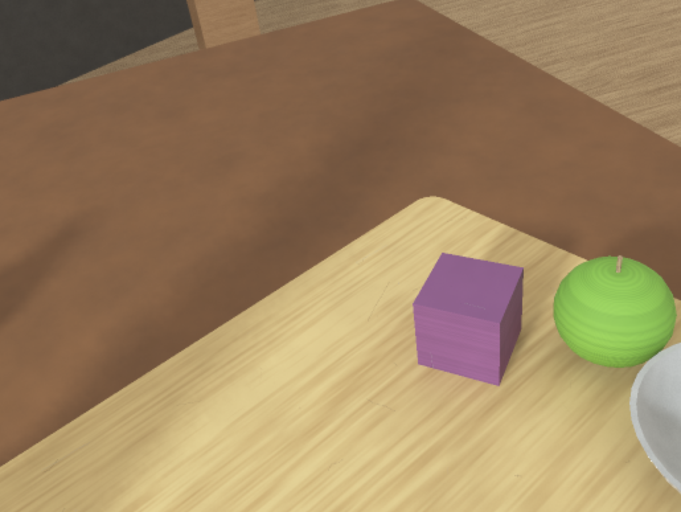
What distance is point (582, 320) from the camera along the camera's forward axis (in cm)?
37.6

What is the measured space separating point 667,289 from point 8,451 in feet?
1.31

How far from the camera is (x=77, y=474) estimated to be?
38.8 cm

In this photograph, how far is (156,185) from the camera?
650 mm

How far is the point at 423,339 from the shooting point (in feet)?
1.33

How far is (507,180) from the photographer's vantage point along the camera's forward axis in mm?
576

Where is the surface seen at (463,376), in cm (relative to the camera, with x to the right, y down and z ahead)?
(7.4, 7.2, 41.1)

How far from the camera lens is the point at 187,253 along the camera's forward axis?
21.71 inches

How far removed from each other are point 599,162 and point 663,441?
0.30 meters

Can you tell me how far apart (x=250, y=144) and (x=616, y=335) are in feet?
1.43

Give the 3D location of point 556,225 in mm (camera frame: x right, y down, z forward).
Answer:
(164, -23, 518)

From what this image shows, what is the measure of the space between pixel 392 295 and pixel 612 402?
0.516 ft

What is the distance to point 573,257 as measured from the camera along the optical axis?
485 mm

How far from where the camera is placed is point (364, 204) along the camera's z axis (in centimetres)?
57.5

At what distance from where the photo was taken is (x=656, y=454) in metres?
0.33

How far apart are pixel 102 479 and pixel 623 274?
31.4cm

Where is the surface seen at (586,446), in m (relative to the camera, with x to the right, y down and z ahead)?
(0.129, 0.100, 0.363)
